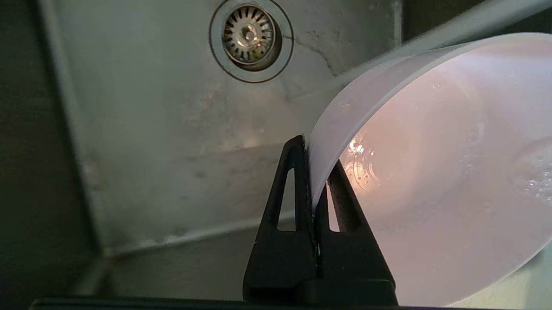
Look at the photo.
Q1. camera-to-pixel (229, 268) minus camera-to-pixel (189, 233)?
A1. -0.056 metres.

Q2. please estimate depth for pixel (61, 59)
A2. 0.332 metres.

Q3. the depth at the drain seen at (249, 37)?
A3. 0.397 metres.

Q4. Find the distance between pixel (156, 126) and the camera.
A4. 0.383 metres.

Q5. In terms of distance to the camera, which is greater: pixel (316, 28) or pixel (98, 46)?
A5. Pixel (316, 28).

